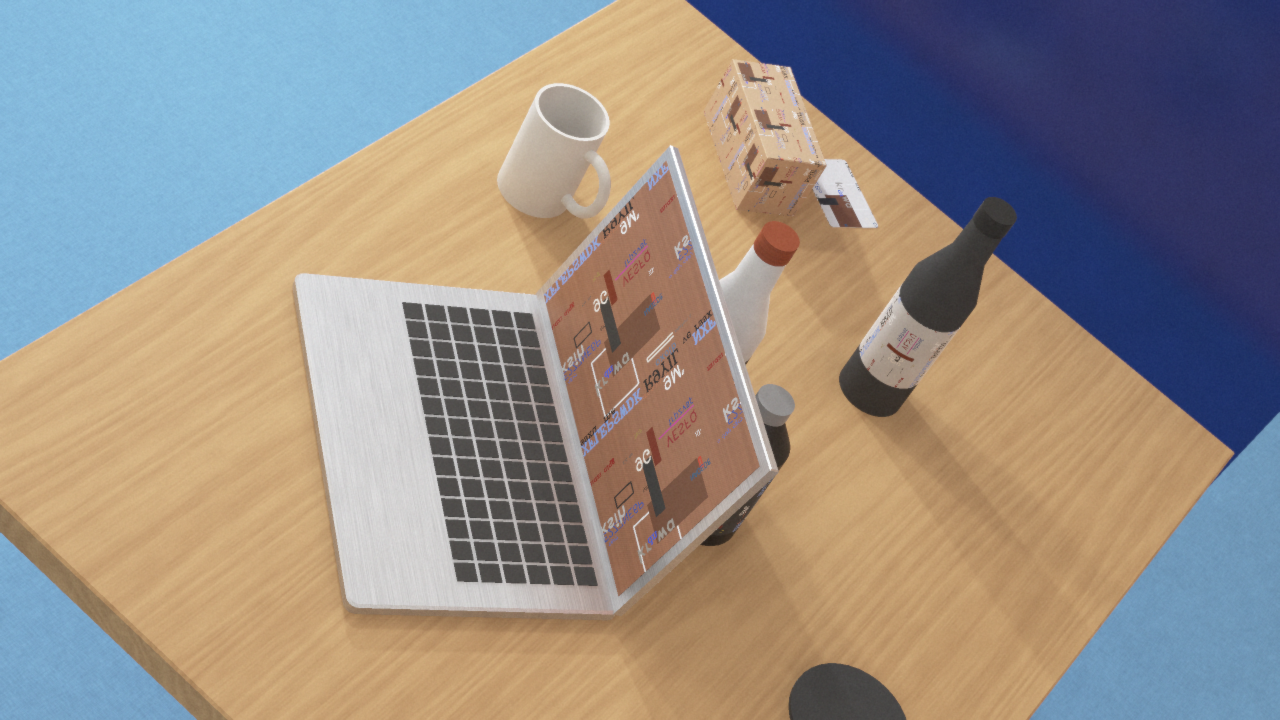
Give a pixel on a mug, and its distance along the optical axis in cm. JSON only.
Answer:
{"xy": [556, 154], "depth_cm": 183.2}

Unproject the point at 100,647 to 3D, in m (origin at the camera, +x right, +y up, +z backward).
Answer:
(-0.565, -0.301, -2.311)

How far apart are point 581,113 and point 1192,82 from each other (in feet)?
1.881

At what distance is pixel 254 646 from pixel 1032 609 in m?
0.662

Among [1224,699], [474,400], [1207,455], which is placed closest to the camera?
[474,400]

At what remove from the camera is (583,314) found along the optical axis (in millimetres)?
1745

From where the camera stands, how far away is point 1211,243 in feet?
6.820

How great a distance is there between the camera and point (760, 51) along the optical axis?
227.4 cm

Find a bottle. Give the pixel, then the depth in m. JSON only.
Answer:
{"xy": [924, 315], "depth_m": 1.801}

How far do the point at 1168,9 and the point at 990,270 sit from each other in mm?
288

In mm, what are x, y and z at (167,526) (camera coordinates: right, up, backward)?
(-330, -116, -1538)

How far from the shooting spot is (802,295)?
1953 millimetres

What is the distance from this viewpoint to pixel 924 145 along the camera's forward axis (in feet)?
7.257

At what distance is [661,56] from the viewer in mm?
2095

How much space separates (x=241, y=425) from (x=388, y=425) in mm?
110

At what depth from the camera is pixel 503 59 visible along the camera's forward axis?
3177 millimetres

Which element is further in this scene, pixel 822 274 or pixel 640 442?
pixel 822 274

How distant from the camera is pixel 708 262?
163.1 centimetres

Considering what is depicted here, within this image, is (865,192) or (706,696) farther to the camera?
(865,192)
